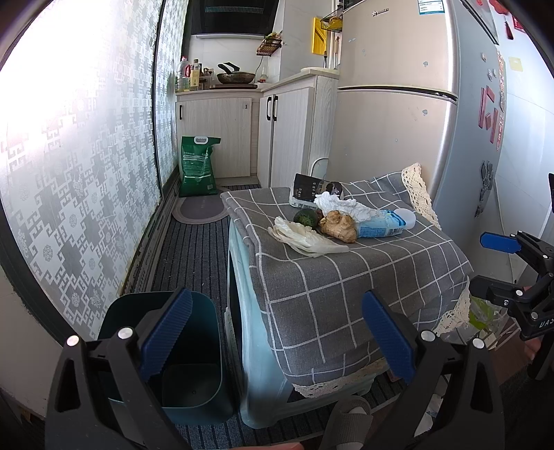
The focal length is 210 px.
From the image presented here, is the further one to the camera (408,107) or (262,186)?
(262,186)

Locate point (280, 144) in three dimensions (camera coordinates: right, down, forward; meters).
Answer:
(0.025, -0.388, 0.919)

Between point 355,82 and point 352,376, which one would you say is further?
point 355,82

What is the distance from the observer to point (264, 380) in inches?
8.81

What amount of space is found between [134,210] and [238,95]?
1045mm

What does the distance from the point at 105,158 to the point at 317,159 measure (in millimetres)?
666

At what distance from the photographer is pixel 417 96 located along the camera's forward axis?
0.266 meters

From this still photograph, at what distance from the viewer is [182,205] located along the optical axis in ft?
4.042

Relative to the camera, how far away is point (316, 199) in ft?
0.849

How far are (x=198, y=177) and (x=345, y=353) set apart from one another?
136.4cm

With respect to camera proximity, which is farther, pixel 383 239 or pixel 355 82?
pixel 355 82

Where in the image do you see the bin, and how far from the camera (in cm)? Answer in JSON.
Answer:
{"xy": [194, 363], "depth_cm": 46.4}

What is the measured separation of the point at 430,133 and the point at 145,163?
3.185 ft

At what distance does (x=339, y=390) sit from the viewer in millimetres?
307

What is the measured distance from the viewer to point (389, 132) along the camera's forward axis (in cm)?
36.4

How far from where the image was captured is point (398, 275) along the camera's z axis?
0.187m

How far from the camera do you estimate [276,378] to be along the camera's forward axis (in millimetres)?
221

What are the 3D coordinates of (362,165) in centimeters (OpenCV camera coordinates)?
(21.4, -15.6, 47.7)
